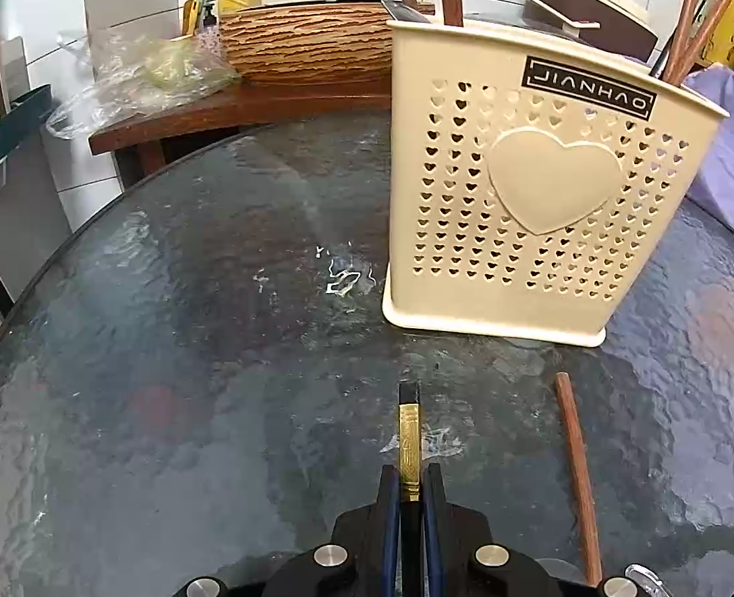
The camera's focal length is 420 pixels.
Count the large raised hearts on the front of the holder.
One large heart
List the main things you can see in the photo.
A cream perforated holder, brown sticks, a crumpled clear plastic bag and a gripper holding a black and gold object are in view.
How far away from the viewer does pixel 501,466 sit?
about 7 inches
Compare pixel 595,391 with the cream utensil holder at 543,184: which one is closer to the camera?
the cream utensil holder at 543,184
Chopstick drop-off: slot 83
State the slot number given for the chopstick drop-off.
Slot 83
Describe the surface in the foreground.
It is a dark, shiny, textured tabletop with a curved edge.
